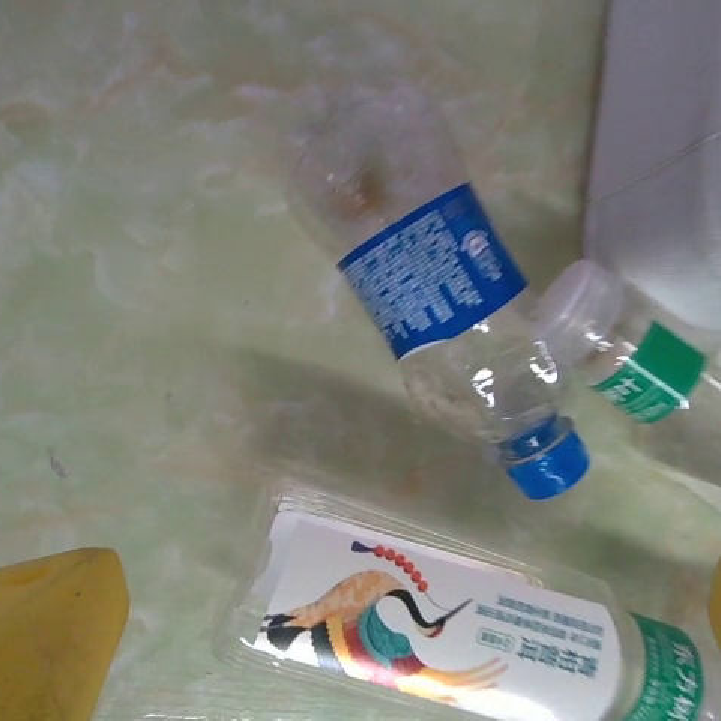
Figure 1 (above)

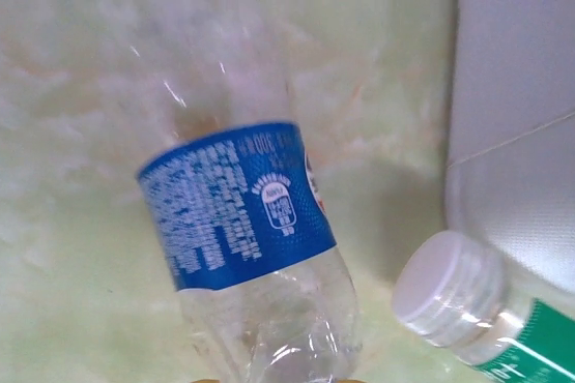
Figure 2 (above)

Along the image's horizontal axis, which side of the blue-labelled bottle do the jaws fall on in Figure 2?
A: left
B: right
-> B
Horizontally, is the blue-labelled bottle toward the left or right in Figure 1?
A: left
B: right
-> B
